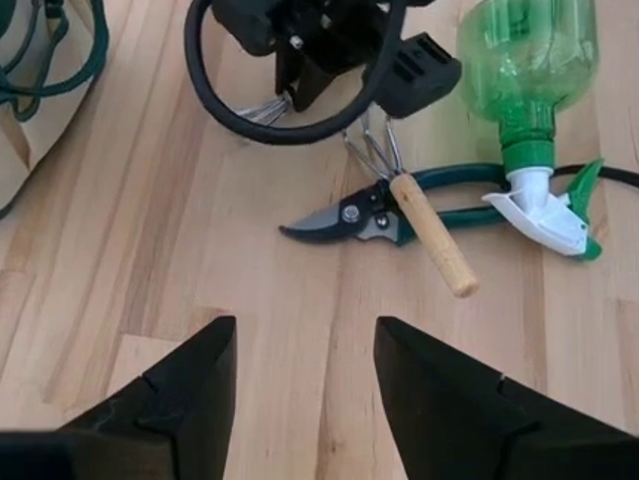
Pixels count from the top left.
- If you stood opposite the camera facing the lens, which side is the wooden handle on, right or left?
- Left.
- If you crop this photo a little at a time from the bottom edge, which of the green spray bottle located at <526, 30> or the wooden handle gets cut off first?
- The wooden handle.
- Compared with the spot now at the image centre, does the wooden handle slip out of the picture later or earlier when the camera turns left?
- Earlier.
